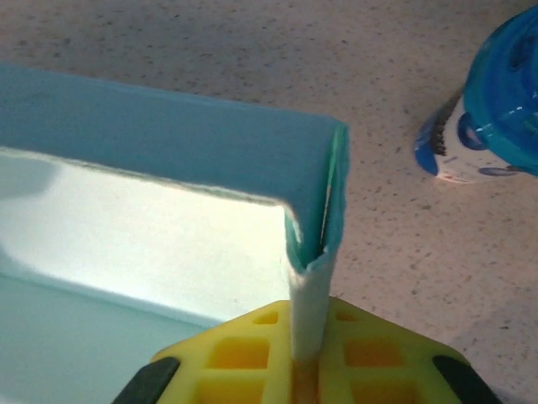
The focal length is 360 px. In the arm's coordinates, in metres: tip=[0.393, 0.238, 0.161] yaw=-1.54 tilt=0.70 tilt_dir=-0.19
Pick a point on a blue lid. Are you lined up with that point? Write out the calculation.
Blue lid: pixel (529, 97)
Going straight down, the gripper lands at: (262, 289)
Offset right in the image ≈ 0.118 m
Offset up in the image ≈ 0.091 m
Image right, in the arm's axes = (cos(yaw), sin(yaw)) = (cos(-1.54), sin(-1.54)) = (0.031, -1.000)
Image up, in the arm's axes = (-sin(yaw), cos(yaw)) = (1.000, 0.031)
Move = offset right × image right + offset up × image up = 0.118 × (0.031, -1.000) + 0.091 × (1.000, 0.031) = (0.095, -0.115) m
Goal = tip + move = (0.393, 0.238) + (0.095, -0.115) = (0.488, 0.123) m
Distance to move = √(0.095² + (-0.115)²) = 0.149 m
Lined up (within 0.02 m)? 0.149 ≥ 0.02, so no
